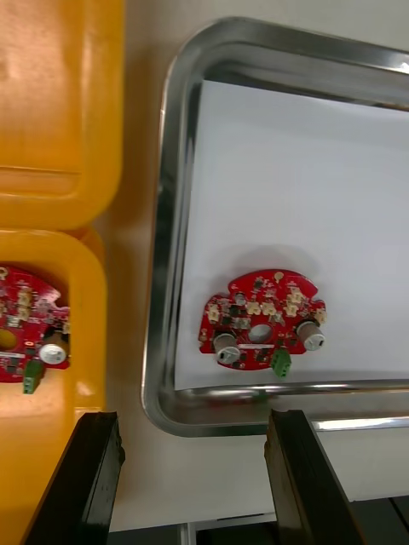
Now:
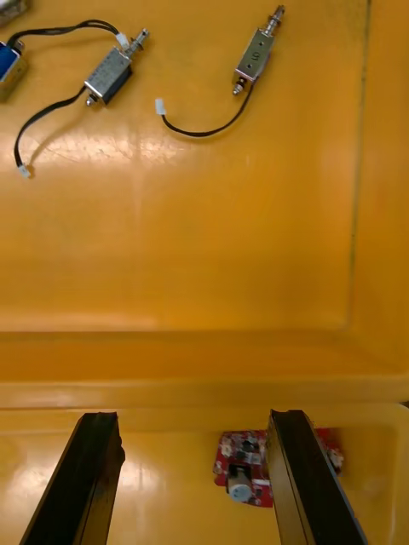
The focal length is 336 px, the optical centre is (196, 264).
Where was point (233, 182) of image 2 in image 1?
out of view
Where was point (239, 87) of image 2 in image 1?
out of view
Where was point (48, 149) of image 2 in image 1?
out of view
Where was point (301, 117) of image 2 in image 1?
out of view
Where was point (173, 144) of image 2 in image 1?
out of view
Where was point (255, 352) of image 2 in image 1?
out of view
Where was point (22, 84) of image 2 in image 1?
out of view
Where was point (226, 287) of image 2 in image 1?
out of view
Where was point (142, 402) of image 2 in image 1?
out of view
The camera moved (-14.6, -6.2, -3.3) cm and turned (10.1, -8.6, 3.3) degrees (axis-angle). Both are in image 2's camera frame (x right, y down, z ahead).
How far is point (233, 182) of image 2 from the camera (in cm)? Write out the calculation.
Same point in image 1: out of view, so can't triangulate
Depth: about 22.7 cm
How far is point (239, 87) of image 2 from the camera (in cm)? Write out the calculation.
Same point in image 1: out of view, so can't triangulate
Depth: about 20.9 cm
